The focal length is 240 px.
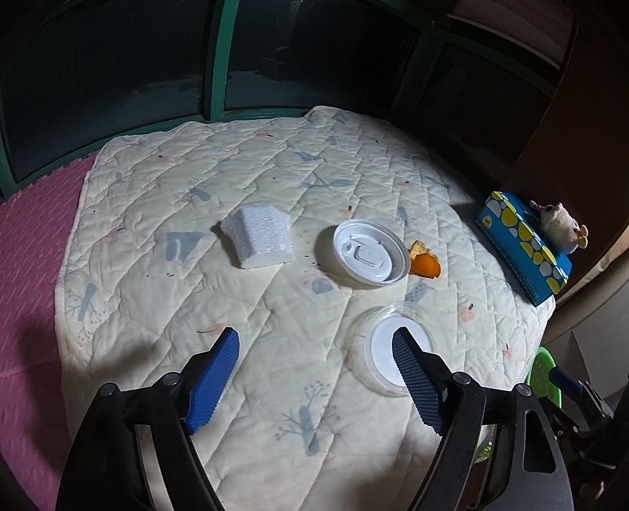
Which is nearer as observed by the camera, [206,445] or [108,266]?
[206,445]

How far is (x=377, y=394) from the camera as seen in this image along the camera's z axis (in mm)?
189

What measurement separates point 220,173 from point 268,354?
10.81 inches

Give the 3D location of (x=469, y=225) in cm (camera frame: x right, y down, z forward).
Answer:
(30.6, -8.2, 40.1)

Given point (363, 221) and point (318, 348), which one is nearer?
point (318, 348)

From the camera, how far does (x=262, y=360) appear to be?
0.189 meters

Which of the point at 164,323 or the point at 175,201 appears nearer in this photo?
the point at 164,323

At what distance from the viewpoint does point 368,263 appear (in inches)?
10.89

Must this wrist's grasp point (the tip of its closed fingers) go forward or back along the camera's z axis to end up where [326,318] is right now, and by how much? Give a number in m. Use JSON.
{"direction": "forward", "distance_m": 0.096}

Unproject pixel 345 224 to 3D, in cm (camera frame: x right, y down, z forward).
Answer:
(3.9, -5.2, 28.8)

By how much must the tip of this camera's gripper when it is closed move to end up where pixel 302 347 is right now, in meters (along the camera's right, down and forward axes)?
(-0.009, 0.035, 0.074)

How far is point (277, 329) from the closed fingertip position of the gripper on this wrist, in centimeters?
8.8

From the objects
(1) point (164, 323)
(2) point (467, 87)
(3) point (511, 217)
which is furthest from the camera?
(2) point (467, 87)

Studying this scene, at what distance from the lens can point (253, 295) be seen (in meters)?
0.224

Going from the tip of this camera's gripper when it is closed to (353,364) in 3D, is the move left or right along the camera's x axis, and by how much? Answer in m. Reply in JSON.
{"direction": "right", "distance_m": 0.036}

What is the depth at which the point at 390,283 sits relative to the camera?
25.4 centimetres

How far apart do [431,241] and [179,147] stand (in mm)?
461

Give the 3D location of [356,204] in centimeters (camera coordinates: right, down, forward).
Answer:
(6.4, -9.3, 34.9)

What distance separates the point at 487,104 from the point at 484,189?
27.7cm

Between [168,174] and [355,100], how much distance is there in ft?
1.957

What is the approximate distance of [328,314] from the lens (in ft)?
0.752

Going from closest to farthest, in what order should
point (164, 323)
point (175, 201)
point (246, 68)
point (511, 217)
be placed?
point (164, 323)
point (175, 201)
point (511, 217)
point (246, 68)

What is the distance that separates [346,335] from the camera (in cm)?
21.9

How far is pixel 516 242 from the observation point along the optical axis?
323 mm

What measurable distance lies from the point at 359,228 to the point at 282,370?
19.4 centimetres

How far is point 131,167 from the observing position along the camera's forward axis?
0.298 m

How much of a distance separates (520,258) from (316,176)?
15.71 inches
